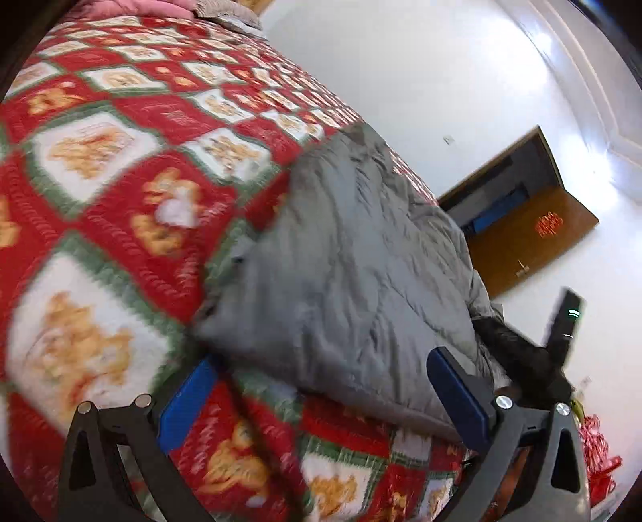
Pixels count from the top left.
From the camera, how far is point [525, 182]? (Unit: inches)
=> about 115.8in
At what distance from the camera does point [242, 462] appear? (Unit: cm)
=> about 8.0cm
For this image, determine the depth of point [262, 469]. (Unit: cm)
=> about 8.3cm
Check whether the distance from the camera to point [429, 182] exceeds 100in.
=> nope
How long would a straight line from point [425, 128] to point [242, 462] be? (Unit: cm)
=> about 238.4cm
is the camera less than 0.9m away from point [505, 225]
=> nope
